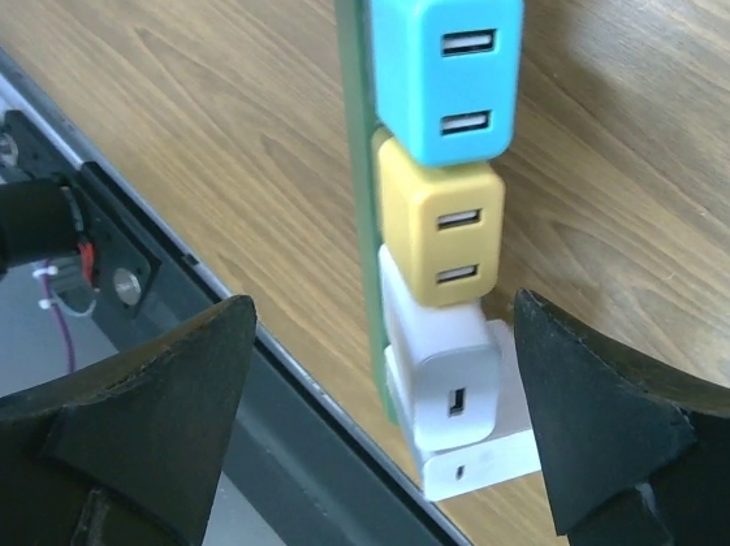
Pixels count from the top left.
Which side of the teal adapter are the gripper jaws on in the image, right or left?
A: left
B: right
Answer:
A: left
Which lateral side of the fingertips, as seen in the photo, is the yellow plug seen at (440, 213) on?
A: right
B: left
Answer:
A: right
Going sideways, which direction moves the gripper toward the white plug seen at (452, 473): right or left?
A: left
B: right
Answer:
B: right
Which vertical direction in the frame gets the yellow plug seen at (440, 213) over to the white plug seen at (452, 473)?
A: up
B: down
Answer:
B: down
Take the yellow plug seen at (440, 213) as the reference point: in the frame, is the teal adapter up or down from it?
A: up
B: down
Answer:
A: up
